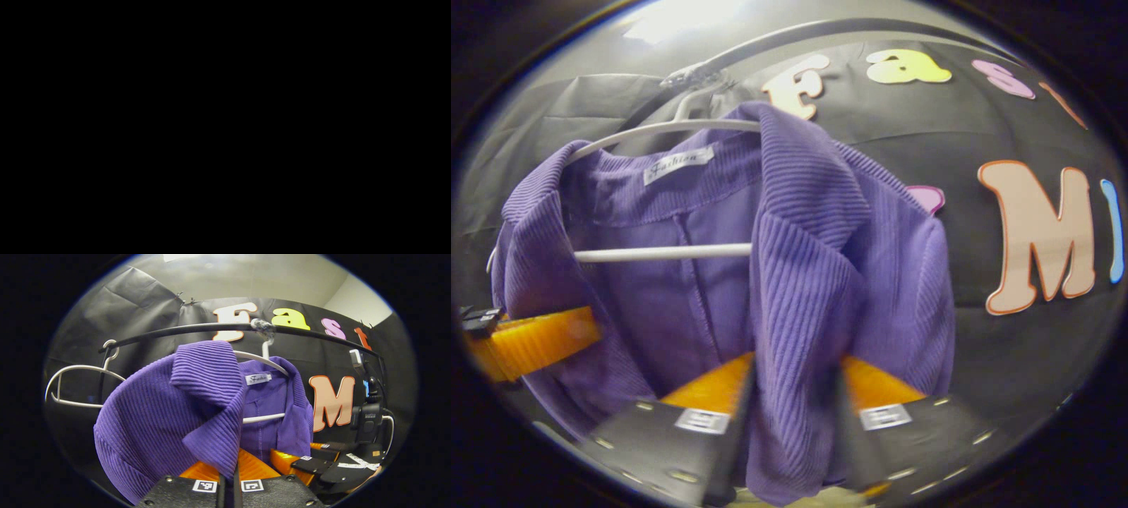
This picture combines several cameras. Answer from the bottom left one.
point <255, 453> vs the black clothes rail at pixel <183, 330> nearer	Point <255, 453>
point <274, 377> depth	7.7 inches
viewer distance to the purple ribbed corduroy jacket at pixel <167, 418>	3.6 inches
